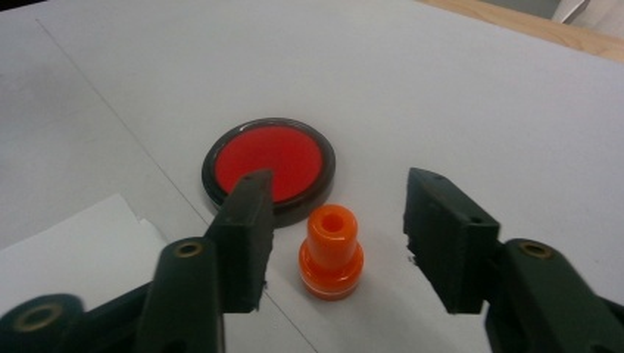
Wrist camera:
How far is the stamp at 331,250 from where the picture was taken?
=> 111 millimetres
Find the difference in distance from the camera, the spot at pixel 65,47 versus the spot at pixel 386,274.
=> 148 millimetres
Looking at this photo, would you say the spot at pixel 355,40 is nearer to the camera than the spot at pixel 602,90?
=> no
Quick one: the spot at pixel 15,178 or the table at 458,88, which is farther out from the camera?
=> the table at 458,88
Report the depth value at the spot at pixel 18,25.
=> 316 millimetres
